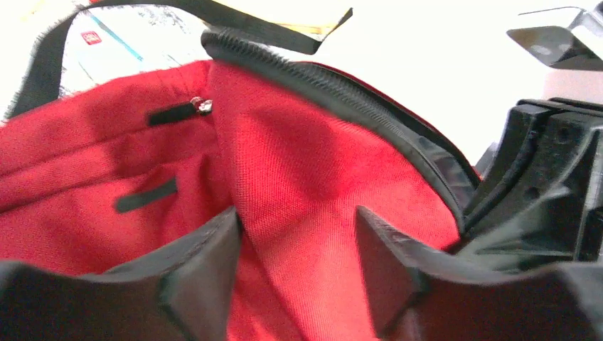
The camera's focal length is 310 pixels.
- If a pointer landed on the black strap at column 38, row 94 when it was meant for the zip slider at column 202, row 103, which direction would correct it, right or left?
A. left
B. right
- B.
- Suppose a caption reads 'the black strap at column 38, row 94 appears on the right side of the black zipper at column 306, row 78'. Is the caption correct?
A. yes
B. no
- B.
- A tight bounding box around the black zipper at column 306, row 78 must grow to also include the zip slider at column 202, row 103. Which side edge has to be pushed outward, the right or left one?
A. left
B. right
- A.
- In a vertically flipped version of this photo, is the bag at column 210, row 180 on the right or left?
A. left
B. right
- A.
